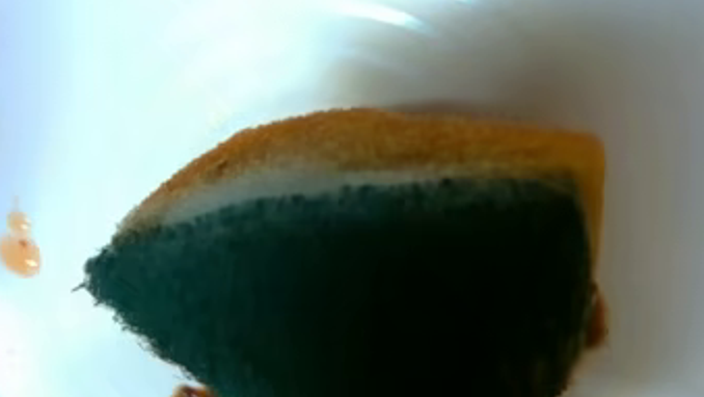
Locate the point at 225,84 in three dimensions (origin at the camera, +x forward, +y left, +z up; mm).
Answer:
(119, 22, 20)

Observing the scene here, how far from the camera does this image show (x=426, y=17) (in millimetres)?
112

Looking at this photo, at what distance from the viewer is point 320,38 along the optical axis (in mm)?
115

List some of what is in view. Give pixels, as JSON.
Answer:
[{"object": "sponge", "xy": [366, 304]}]

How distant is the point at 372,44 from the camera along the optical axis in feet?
0.37

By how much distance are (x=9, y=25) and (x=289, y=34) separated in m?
0.05

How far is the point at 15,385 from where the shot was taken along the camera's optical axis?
0.459 ft

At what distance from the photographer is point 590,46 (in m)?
0.11

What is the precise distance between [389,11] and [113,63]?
0.161 ft

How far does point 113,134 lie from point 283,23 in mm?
37

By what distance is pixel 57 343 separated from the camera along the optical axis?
0.14 metres

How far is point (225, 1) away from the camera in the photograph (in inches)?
4.56

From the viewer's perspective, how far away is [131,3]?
0.12 meters

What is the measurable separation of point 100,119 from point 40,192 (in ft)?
0.06

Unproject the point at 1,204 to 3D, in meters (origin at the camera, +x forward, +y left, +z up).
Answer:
(0.130, 0.065, -0.001)
